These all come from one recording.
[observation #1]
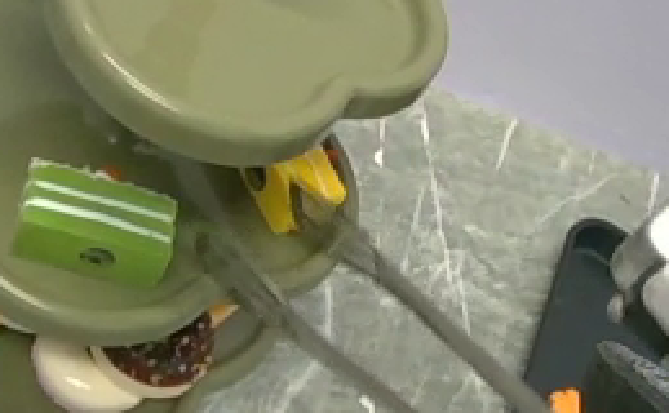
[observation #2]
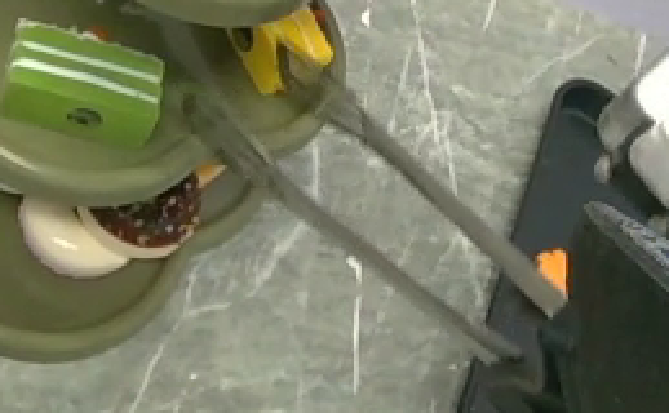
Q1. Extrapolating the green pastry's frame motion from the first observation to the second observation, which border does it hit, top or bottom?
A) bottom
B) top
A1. B) top

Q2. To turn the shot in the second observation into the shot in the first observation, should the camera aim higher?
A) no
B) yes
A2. B) yes

